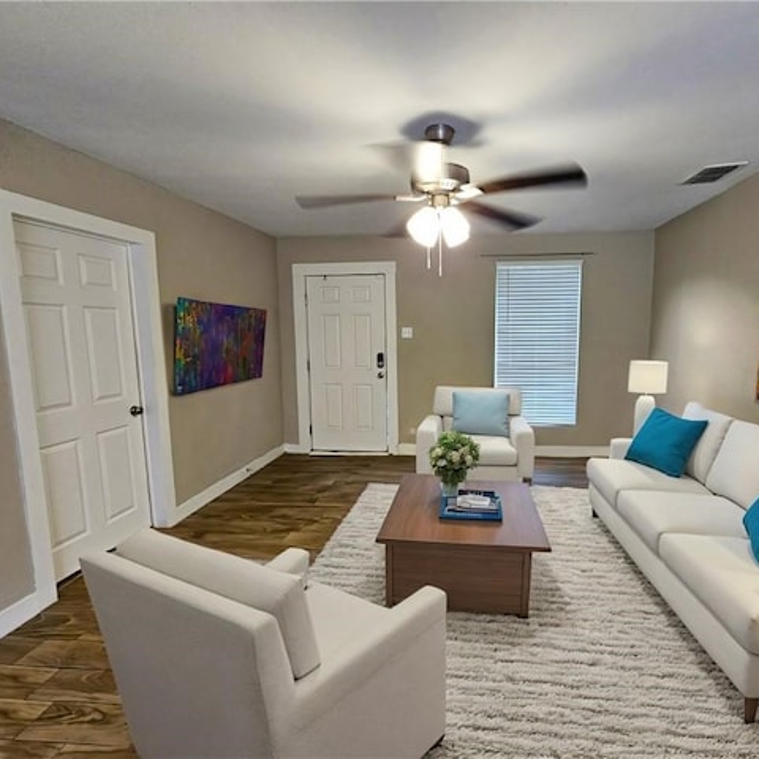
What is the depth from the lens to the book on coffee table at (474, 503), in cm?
246.5
